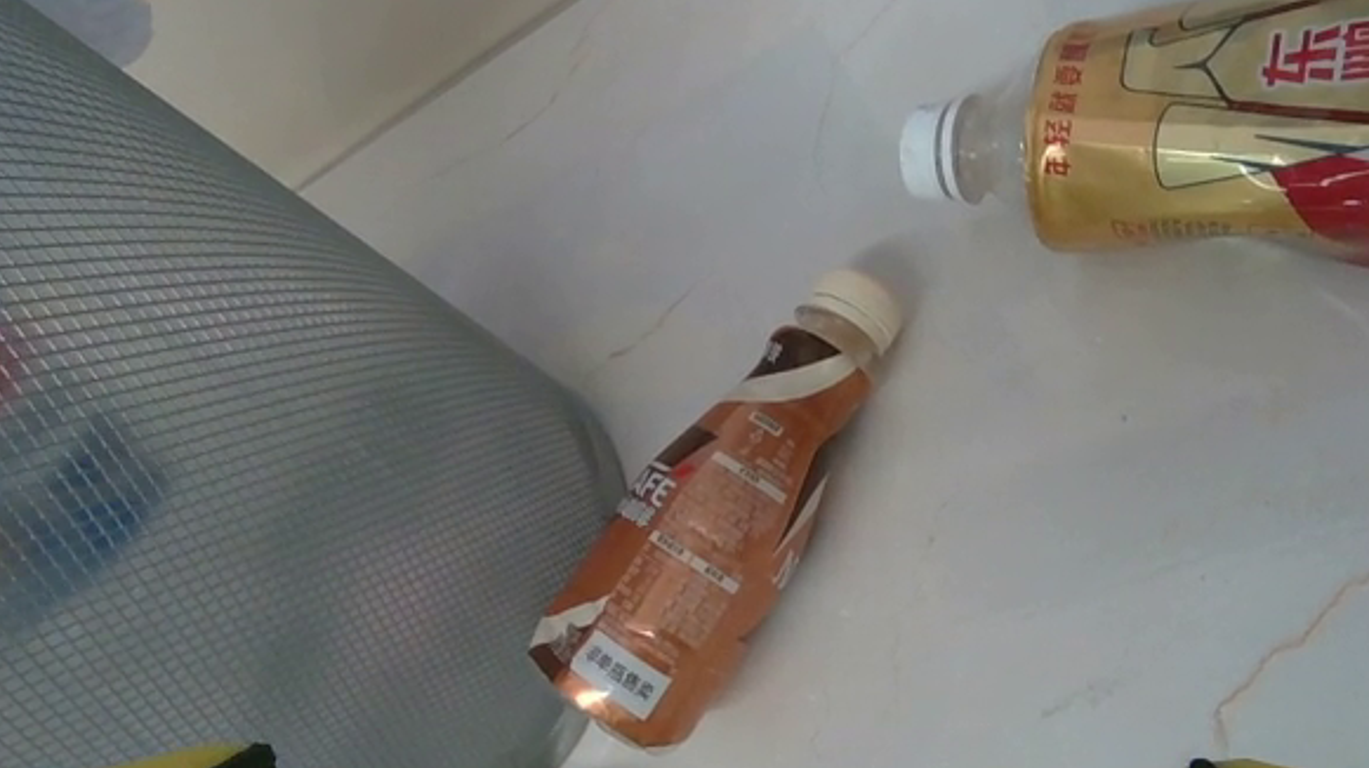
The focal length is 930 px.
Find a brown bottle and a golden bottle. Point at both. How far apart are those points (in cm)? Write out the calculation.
Brown bottle: pixel (689, 561), depth ≈ 27.2 cm
Golden bottle: pixel (1290, 111), depth ≈ 21.3 cm
Gap across the image ≈ 17.9 cm
Depth gap = 27.2 - 21.3 = 5.9 cm
Straight-line distance = √(gap across the image² + depth gap²) = √(17.9² + 5.9²) = 18.8 cm
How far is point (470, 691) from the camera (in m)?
0.286
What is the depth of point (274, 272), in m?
0.236
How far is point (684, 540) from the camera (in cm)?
27.4
